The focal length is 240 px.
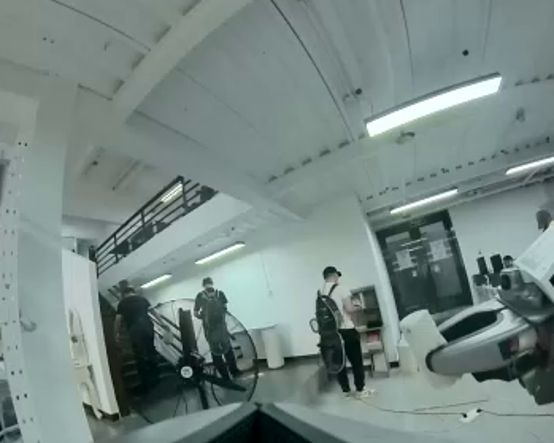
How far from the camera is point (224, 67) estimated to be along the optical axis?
1.569 meters

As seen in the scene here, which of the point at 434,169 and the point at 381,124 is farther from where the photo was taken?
the point at 434,169

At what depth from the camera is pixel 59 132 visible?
1064 mm

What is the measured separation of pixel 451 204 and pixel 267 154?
4422mm

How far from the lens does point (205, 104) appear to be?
1.813 meters

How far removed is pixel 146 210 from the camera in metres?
4.673

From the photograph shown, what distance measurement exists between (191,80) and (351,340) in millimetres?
2902

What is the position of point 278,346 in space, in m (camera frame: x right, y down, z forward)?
(0.052, 2.021, 3.524)

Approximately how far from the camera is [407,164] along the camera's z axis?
3.443 m

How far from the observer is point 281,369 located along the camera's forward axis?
3268mm

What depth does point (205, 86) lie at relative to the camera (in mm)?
1667

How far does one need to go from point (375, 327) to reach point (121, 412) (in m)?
3.458

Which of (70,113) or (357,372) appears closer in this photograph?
(70,113)

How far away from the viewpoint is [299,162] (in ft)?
9.529

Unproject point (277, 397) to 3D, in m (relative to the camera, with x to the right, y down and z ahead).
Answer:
(0.035, 2.025, 2.287)

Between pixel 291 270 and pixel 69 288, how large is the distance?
3523mm

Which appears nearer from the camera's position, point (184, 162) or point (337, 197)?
point (184, 162)

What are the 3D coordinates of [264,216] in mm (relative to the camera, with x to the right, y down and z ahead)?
(-211, -84, 4073)

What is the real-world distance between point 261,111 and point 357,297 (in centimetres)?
275.3

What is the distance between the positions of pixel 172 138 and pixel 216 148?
1.616ft

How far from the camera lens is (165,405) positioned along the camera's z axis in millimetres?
964

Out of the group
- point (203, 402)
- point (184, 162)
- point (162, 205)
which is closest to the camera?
point (203, 402)

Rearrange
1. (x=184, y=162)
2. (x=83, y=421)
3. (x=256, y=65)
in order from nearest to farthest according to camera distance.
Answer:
(x=83, y=421), (x=256, y=65), (x=184, y=162)
